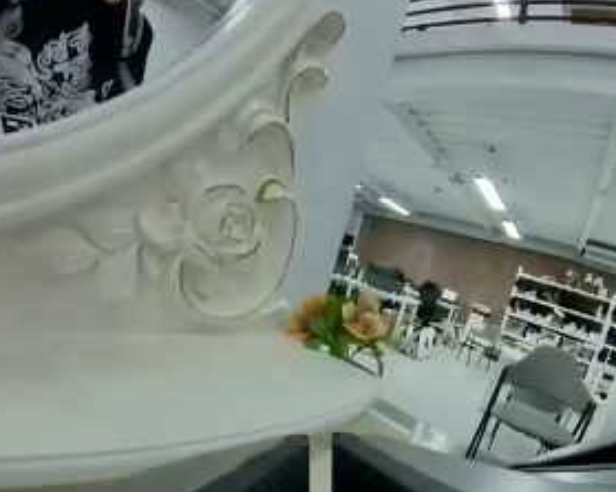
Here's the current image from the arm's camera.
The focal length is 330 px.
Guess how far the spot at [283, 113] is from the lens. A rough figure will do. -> About 283 millimetres.
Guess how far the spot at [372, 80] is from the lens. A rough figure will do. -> About 423 millimetres.
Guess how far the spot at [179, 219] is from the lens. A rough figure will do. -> About 238 millimetres.
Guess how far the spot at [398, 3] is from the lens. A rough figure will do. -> About 426 millimetres.
